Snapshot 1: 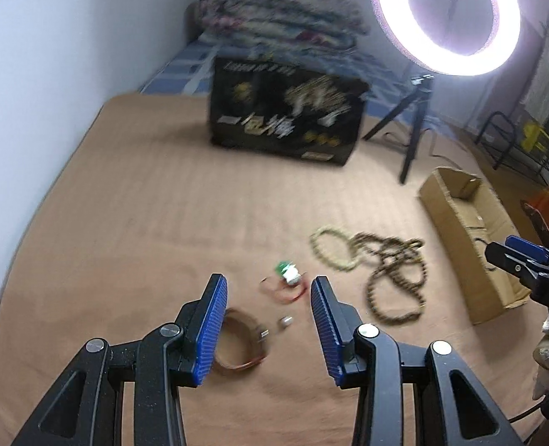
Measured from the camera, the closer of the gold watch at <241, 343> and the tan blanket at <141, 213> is the gold watch.
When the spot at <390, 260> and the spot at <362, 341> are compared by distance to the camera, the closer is the spot at <362, 341>.
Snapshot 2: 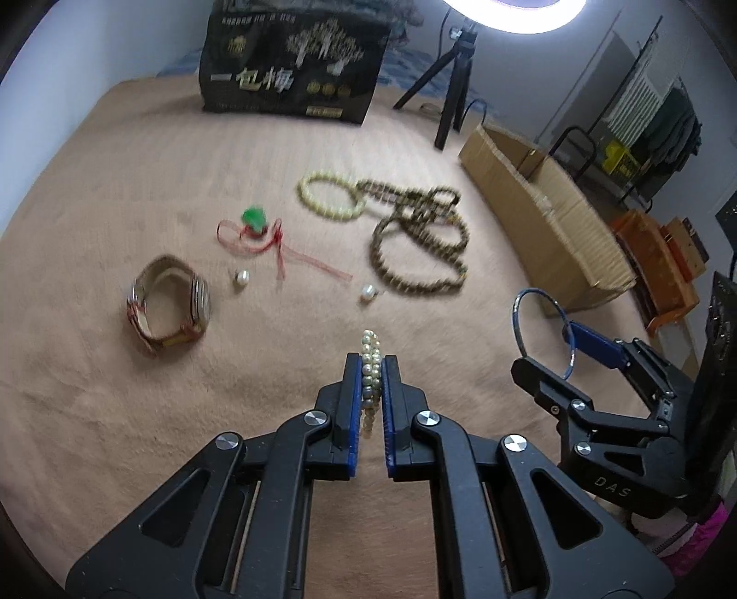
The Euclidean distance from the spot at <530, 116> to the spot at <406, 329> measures 2180mm.
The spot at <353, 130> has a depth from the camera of 324mm.
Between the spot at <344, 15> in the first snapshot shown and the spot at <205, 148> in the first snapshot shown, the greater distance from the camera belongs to the spot at <344, 15> in the first snapshot shown.
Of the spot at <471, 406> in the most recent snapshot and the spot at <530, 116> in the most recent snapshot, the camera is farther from the spot at <530, 116> in the most recent snapshot.
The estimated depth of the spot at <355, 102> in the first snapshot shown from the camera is 336mm.
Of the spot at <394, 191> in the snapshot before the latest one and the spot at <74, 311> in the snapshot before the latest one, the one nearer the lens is the spot at <74, 311> in the snapshot before the latest one.
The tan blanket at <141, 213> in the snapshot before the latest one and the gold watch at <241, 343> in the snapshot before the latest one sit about 195mm from each other.
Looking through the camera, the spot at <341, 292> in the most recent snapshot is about 193mm away.
